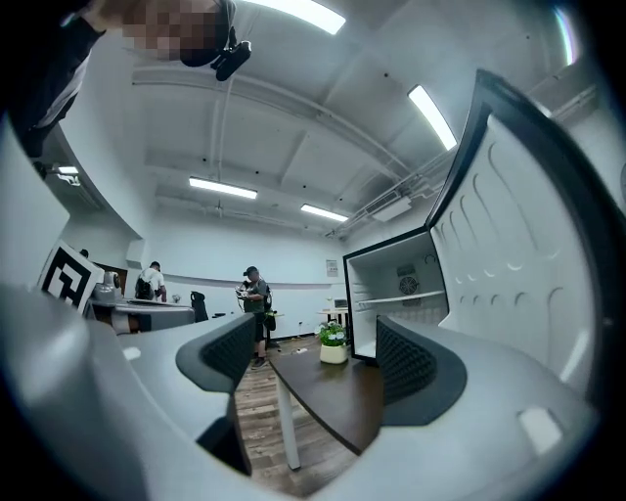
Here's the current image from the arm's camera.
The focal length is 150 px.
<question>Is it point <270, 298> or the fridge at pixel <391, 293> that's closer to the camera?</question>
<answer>The fridge at pixel <391, 293> sits closer.</answer>
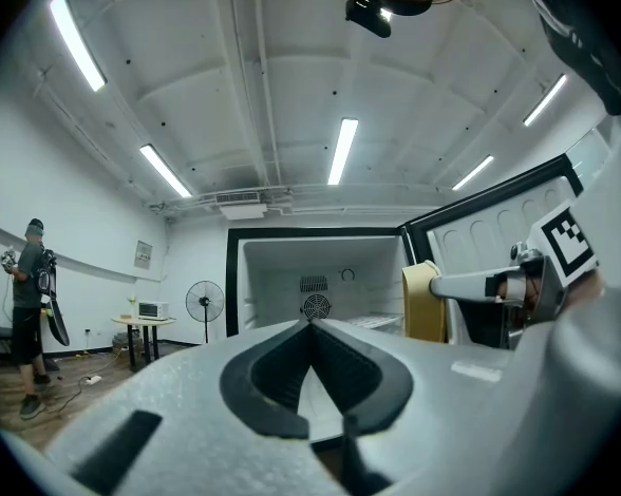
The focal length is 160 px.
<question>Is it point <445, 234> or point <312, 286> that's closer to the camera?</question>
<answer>Point <445, 234> sits closer.</answer>
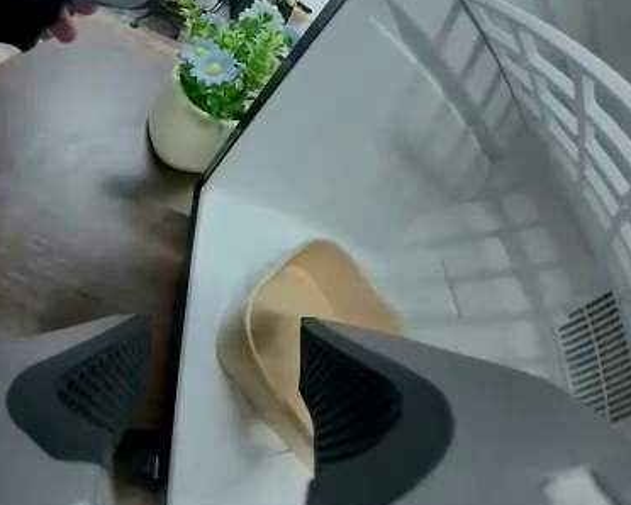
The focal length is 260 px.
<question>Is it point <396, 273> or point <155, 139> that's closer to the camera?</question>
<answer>Point <155, 139> sits closer.</answer>
